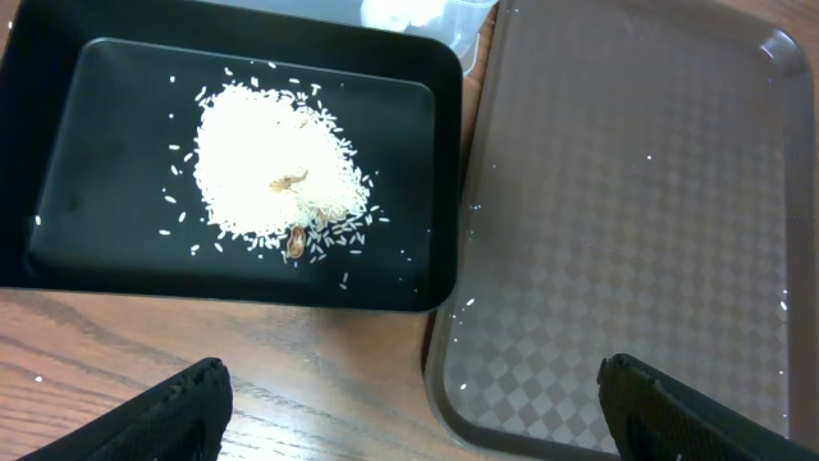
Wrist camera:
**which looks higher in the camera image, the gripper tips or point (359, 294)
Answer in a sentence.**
In the camera image, point (359, 294) appears higher than the gripper tips.

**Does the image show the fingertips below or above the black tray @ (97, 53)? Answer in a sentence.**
In the image, the fingertips are below the black tray @ (97, 53).

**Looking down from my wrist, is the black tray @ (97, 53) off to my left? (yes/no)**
Yes

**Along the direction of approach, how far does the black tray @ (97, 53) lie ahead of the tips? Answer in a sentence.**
Along the gripper's pointing direction, the black tray @ (97, 53) lies ahead of the fingertips by 236 mm.

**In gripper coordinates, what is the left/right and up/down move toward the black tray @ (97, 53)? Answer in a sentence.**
The in-plane displacement from the gripper axis to the black tray @ (97, 53) amounts to 216 mm left and 58 mm up.

